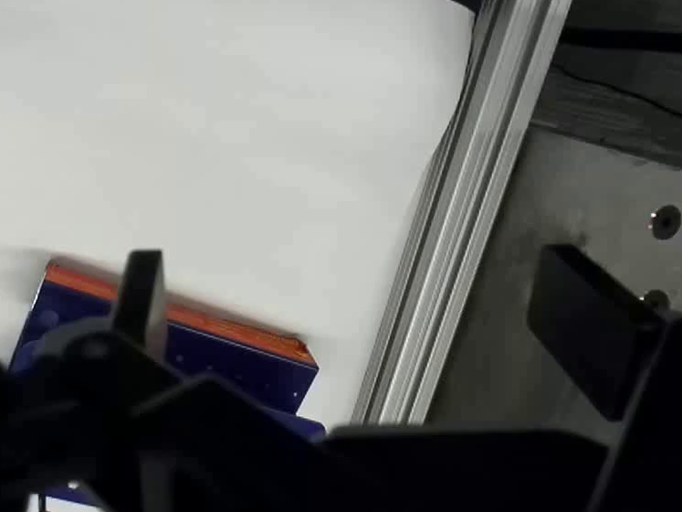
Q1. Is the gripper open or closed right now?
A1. The gripper is open, with its two dark fingers spread wide apart.

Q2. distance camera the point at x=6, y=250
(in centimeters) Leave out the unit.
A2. 38.9

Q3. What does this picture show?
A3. It shows a dark robot gripper over a white surface, with a dark blue object with an orange edge at the lower left and a silver metal rail running along the right.

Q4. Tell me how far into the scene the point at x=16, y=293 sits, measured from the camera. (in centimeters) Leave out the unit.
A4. 39.9

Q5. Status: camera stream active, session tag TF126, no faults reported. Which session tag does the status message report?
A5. The session tag is TF126.

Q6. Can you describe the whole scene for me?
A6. A black gripper reaches in from the bottom of the view, above a smooth white surface edged by a silver metal rail. At the lower left, partly hidden by the gripper, is a dark blue object with an orange edge. To the right of the rail is a grey metal surface with round screw-like fittings and a dark cable near the top.

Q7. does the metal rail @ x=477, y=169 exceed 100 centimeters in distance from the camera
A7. no

